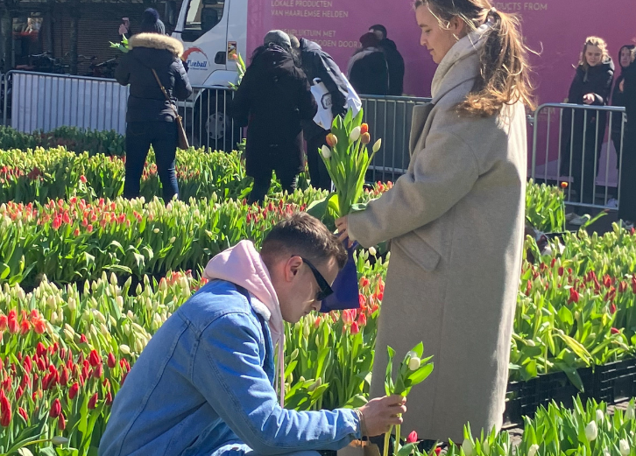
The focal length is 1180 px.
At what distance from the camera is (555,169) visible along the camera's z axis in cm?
1160

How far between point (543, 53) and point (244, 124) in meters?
4.59

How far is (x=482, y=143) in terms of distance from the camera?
3461 mm

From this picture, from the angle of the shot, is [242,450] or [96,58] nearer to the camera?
[242,450]

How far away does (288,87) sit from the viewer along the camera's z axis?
8.30 meters

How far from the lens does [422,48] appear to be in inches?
513

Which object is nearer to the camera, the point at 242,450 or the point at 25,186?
the point at 242,450

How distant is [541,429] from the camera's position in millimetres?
2975

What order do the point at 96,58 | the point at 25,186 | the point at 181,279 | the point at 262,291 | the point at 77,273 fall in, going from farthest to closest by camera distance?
the point at 96,58
the point at 25,186
the point at 77,273
the point at 181,279
the point at 262,291

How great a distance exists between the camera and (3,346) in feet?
13.6

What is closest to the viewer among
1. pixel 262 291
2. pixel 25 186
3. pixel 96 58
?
pixel 262 291

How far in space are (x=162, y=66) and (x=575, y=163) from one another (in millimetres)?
4246

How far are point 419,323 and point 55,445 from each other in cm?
115

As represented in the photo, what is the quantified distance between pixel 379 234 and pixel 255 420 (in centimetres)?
107

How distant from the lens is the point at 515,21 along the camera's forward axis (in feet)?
12.0

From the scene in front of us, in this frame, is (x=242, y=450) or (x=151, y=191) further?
(x=151, y=191)

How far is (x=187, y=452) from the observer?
9.18 ft

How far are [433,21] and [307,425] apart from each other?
137cm

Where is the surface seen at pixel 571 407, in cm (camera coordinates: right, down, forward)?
(105, 74, 485)

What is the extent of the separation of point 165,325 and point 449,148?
3.63ft

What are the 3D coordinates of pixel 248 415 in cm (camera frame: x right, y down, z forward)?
(-16, 42, 266)

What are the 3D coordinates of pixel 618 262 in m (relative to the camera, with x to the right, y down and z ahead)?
(1.59, 0.18, 6.21)

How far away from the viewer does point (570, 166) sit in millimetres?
11229
